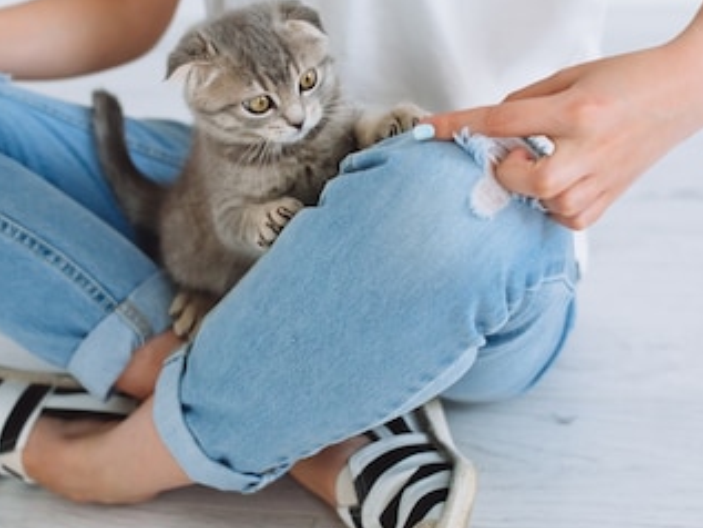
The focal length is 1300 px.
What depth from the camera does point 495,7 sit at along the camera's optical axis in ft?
4.02

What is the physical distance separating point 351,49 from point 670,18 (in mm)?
1394

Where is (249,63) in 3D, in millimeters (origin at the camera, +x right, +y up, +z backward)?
(-84, 165, -1063)

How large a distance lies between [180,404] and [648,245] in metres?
0.78

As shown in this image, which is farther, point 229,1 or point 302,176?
point 229,1

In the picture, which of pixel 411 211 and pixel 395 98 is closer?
pixel 411 211

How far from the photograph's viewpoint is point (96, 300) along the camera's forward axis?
47.8 inches

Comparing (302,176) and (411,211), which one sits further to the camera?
(302,176)

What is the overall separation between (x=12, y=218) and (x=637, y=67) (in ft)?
2.00

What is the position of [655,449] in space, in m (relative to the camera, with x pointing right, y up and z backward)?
(0.29, -0.18, -1.26)

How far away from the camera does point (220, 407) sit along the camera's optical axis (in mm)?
1056

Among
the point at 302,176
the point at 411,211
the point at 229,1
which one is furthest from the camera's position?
the point at 229,1

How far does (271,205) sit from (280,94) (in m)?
0.10

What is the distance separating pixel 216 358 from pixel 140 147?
16.8 inches

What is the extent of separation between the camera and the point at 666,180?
1.83 meters

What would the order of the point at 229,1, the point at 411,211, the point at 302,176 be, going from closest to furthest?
the point at 411,211 < the point at 302,176 < the point at 229,1

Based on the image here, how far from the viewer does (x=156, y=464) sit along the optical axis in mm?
1140

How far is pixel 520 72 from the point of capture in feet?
4.01

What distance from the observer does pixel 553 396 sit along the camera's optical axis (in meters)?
1.36

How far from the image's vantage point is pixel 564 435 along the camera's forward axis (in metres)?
1.29

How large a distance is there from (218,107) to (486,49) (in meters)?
0.29

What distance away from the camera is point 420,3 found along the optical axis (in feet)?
3.99

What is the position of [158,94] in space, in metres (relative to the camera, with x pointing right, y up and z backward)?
(-0.35, 0.30, -2.30)
